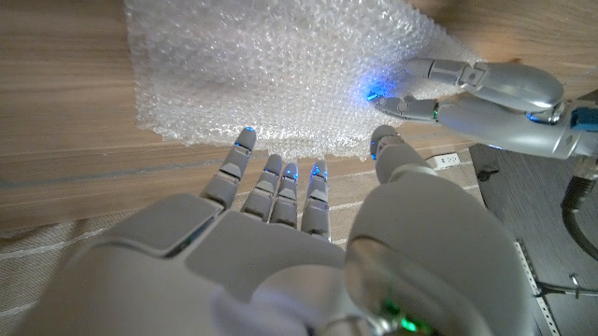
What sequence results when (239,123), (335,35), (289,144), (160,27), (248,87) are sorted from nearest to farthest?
(160,27) < (335,35) < (248,87) < (239,123) < (289,144)

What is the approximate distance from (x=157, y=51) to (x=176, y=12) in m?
0.041

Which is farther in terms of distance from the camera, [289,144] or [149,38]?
[289,144]

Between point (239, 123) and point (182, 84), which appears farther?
point (239, 123)

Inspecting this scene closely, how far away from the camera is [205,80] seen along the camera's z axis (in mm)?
209

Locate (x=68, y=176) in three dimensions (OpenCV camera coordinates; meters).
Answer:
(-0.371, 0.002, 0.329)

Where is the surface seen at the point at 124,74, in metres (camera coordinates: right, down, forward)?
(-0.159, -0.084, 0.185)

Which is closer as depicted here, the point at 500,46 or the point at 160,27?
the point at 160,27

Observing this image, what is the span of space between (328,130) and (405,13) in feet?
0.652

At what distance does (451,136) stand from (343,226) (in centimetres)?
41.8

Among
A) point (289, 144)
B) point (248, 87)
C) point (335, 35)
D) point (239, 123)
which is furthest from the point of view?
point (289, 144)

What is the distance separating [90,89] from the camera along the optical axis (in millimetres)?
191

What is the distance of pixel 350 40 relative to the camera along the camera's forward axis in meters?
0.201

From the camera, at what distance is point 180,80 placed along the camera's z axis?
20.3cm

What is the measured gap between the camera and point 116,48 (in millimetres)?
162

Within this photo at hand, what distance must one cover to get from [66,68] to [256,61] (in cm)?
15.2

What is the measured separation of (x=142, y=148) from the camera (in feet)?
0.996

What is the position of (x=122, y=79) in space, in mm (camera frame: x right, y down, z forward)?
(-164, -81, 189)

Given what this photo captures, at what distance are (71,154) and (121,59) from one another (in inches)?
7.92

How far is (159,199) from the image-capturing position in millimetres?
533

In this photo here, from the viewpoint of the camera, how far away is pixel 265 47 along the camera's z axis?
0.616 ft

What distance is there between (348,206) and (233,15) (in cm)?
68.0

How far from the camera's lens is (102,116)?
0.227 metres
